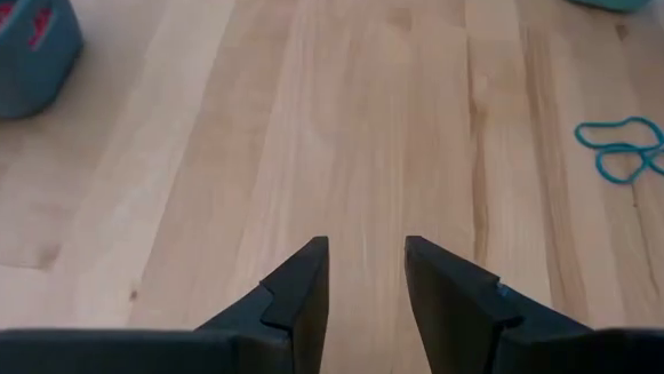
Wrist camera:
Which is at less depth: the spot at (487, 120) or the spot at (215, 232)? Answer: The spot at (215, 232).
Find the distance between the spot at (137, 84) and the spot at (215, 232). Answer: 4.7 in.
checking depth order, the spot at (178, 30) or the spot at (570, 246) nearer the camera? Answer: The spot at (570, 246).
